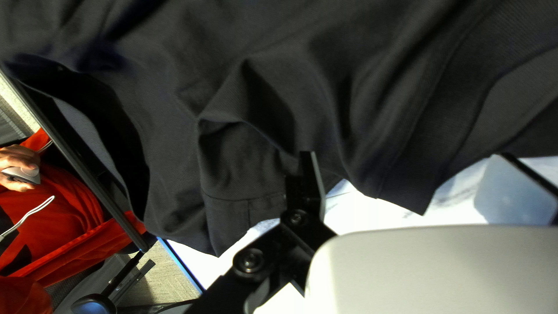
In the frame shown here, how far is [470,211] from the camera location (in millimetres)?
205

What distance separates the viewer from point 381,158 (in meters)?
0.180

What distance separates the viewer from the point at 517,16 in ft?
0.467

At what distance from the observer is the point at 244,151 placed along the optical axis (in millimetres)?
204

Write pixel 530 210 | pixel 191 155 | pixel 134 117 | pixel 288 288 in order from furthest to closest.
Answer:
1. pixel 288 288
2. pixel 134 117
3. pixel 191 155
4. pixel 530 210

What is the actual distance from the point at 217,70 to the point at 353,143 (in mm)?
96

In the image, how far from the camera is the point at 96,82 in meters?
0.245

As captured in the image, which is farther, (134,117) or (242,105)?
(134,117)

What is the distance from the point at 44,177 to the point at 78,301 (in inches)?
14.29

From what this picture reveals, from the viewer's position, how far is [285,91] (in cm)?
18.6

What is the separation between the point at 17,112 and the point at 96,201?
4.254 ft

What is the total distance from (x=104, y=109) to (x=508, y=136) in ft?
0.914

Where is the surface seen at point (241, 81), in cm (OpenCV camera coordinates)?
(-1.8, -4.5, 18.1)

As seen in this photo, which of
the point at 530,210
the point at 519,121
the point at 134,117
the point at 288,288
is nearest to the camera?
the point at 530,210

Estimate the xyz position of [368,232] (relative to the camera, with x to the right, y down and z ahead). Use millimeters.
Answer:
(24, 19, 76)

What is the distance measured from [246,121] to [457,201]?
0.490ft

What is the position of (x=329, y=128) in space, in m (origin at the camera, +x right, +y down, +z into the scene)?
(0.035, -0.018, 0.191)

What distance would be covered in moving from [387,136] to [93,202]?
88.4 centimetres

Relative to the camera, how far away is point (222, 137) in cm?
19.8

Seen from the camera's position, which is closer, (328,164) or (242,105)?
(242,105)

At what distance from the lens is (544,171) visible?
17.8cm

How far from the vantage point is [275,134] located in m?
0.189

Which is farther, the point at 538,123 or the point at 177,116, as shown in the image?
the point at 177,116
